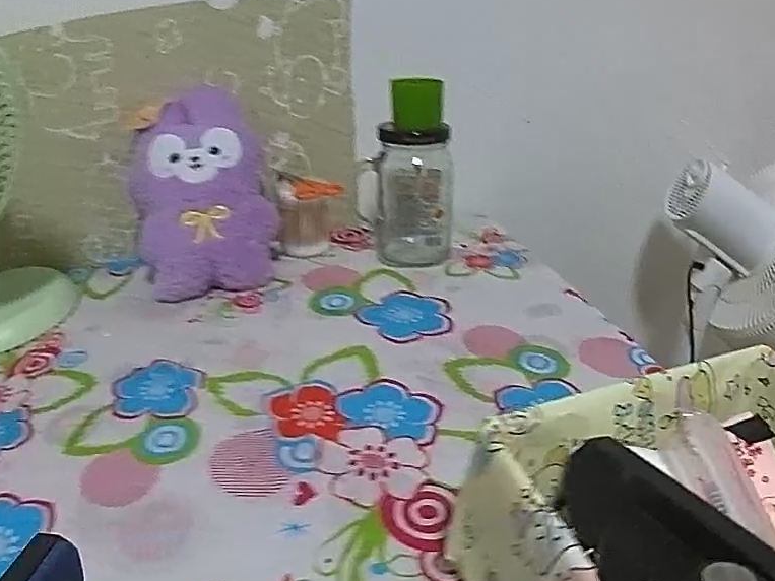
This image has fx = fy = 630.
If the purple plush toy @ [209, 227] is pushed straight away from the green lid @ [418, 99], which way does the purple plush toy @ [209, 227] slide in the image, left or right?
left
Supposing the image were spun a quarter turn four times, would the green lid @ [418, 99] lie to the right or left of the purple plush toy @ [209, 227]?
right
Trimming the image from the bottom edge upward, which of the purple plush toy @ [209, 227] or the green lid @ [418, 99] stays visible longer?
the green lid
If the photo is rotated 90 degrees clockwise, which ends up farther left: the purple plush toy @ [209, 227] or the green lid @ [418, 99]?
the purple plush toy
